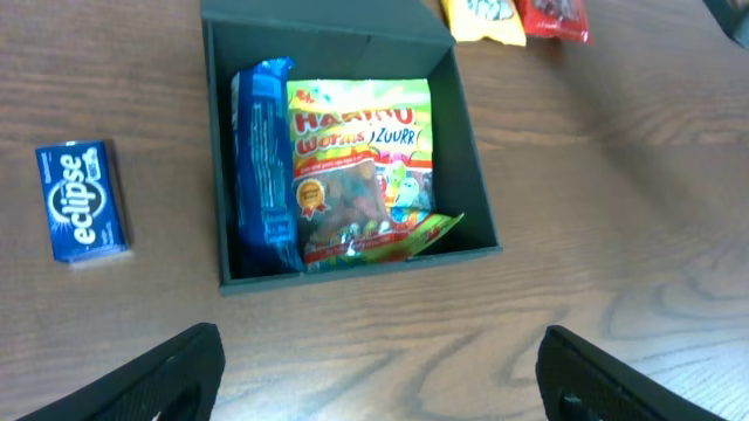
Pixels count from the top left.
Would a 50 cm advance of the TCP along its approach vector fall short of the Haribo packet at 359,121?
Nope
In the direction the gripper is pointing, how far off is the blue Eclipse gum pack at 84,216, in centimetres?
About 14.9 cm, forward only.
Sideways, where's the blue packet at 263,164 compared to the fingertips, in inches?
3.2 in to the left to line up with the blue packet at 263,164.
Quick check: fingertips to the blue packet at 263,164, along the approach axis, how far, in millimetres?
Roughly 193 mm.
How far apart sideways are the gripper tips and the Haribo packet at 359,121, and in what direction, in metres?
Probably 0.015 m to the left.
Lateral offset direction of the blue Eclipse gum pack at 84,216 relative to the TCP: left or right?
It's left for the blue Eclipse gum pack at 84,216.
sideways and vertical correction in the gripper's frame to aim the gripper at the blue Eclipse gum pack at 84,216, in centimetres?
The sideways and vertical offset from the gripper's axis to the blue Eclipse gum pack at 84,216 is 19.2 cm to the left and 4.0 cm down.
